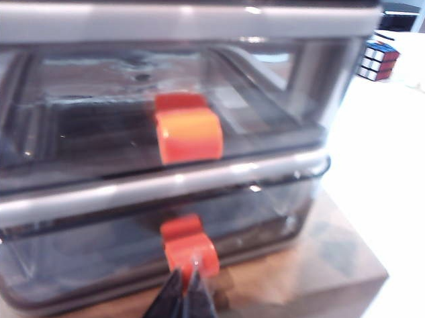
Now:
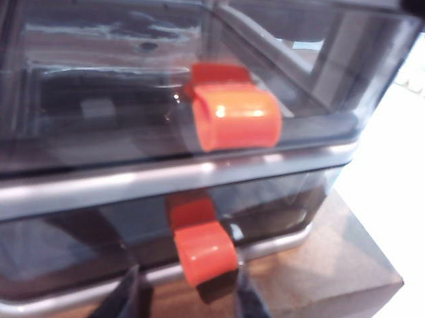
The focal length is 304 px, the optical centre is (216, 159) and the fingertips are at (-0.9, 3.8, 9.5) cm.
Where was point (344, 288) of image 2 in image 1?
[330, 284]
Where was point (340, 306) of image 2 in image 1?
[328, 300]
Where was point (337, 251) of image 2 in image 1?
[327, 252]
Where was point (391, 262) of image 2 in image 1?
[377, 257]
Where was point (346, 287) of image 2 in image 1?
[333, 283]
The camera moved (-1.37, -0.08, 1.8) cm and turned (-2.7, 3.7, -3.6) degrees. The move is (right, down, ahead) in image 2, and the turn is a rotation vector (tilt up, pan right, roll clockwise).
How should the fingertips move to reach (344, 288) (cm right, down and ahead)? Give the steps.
Same point in image 1: (330, 284)
Lens distortion: small
Corrected for the turn = (330, 284) rotated by (2.7, -3.7, 3.6) degrees = (299, 271)
Disparity in x = 299 - 344 = -45 px
Pixels from centre = 299 - 216 = 83 px
Depth = (focal length * move right - pixels from centre * move ahead) / disparity = (304 * (-1.37) - 83 * 1.8) / (-45) = (-416.48 - 149.4) / (-45) = -565.88 / (-45) = 12.6 cm
Right of the camera = (x - centre x) * depth / focal length = (344 - 216) * 12.6 / 304 = 5.3 cm
Down from the camera = (y - centre y) * depth / focal length = (288 - 159) * 12.6 / 304 = 5.3 cm
From the fingertips = (right, down, depth) - fingertips = (5.3, 5.3, 12.6) - (-0.9, 3.8, 9.5) = (6.2, 1.5, 3.1) cm
Between the fingers? no
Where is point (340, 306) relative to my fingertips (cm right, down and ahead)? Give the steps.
Same point in image 1: (328, 300)
Lens distortion: small
Corrected for the turn = (328, 300) rotated by (2.7, -3.7, 3.6) degrees = (296, 286)
Disparity in x = 296 - 340 = -44 px
Pixels from centre = 296 - 216 = 80 px
Depth = (focal length * move right - pixels from centre * move ahead) / disparity = (304 * (-1.37) - 80 * 1.8) / (-44) = (-416.48 - 144) / (-44) = -560.48 / (-44) = 12.7 cm
Right of the camera = (x - centre x) * depth / focal length = (340 - 216) * 12.7 / 304 = 5.2 cm
Down from the camera = (y - centre y) * depth / focal length = (306 - 159) * 12.7 / 304 = 6.1 cm
From the fingertips = (right, down, depth) - fingertips = (5.2, 6.1, 12.7) - (-0.9, 3.8, 9.5) = (6.1, 2.3, 3.2) cm
Between the fingers? no
